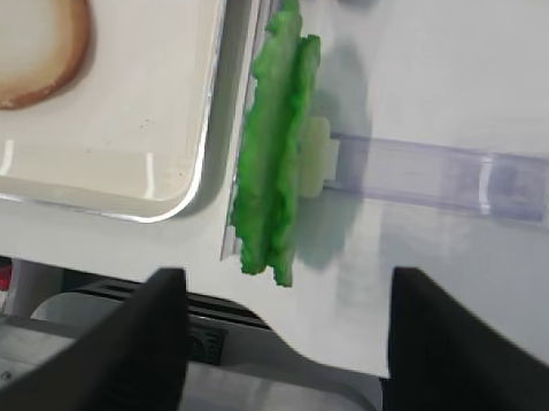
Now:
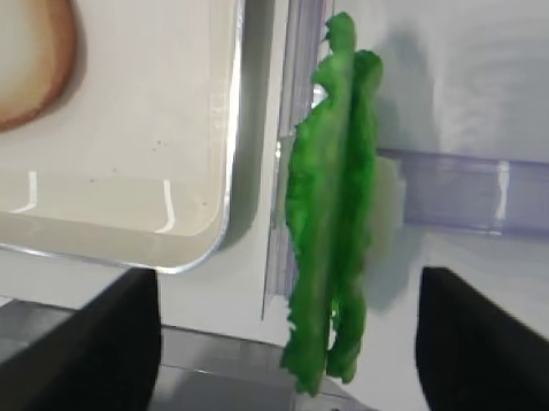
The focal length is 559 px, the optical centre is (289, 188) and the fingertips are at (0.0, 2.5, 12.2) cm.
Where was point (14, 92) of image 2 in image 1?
[34, 71]
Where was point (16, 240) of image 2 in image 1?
[14, 193]
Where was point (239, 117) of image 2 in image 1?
[212, 99]
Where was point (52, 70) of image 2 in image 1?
[68, 56]
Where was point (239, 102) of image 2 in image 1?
[214, 86]
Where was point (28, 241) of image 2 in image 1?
[26, 195]
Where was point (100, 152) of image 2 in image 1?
[97, 127]
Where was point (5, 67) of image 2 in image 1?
[30, 51]
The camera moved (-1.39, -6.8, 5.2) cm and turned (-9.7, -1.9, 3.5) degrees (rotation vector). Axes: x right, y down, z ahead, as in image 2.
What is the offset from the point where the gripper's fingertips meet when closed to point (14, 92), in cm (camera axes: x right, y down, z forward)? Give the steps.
In image 1: (34, 71)
Lens distortion: small
Corrected for the turn = (34, 71) rotated by (9.7, 1.9, -3.5) degrees = (34, -14)
Disparity in y = -14 - 92 = -106 px
Pixels from centre = -14 - 188 = -202 px
Depth = (focal length · move down - pixels from centre · move ahead) / disparity = (559 · (-6.8) - (-202) · 5.2) / (-106) = (-3801.2 - (-1050.4)) / (-106) = -2750.8 / (-106) = 26.0 cm
Right of the camera = (x - centre x) · depth / focal length = (14 - 289) · 26.0 / 559 = -12.8 cm
Down from the camera = (y - centre y) · depth / focal length = (92 - 188) · 26.0 / 559 = -4.5 cm
Offset = (right, down, depth) - fingertips = (-12.8, -4.5, 26.0) - (0.0, 2.5, 12.2) = (-12.8, -7.0, 13.8) cm
If I closed now, would that point be between the fingertips? no
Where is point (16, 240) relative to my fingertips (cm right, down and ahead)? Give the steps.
In image 1: (14, 193)
Lens distortion: small
Corrected for the turn = (14, 193) rotated by (9.7, 1.9, -3.5) degrees = (32, 115)
Disparity in y = 115 - 240 = -125 px
Pixels from centre = 115 - 188 = -73 px
Depth = (focal length · move down - pixels from centre · move ahead) / disparity = (559 · (-6.8) - (-73) · 5.2) / (-125) = (-3801.2 - (-379.6)) / (-125) = -3421.6 / (-125) = 27.4 cm
Right of the camera ≈ -13.2 cm
Down from the camera ≈ 2.5 cm
Offset = (right, down, depth) - fingertips = (-13.2, 2.5, 27.4) - (0.0, 2.5, 12.2) = (-13.2, 0.0, 15.2) cm
If I closed now, would that point be between the fingertips? no
